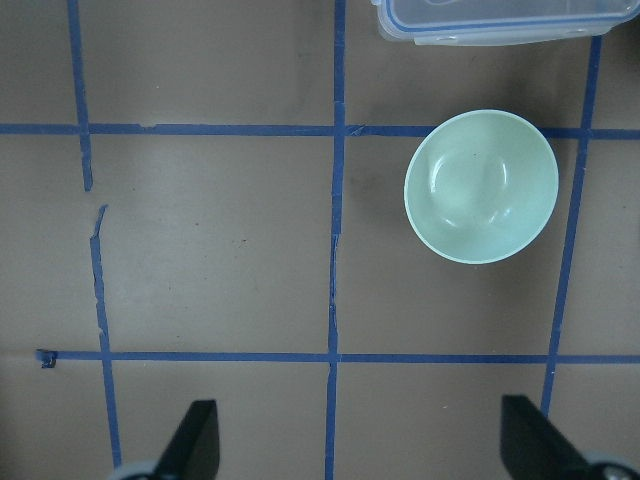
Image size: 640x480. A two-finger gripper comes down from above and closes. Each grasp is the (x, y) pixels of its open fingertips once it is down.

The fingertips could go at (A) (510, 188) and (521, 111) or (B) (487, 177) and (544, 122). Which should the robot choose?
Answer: B

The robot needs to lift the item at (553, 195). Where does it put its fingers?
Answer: [[483, 158], [508, 104]]

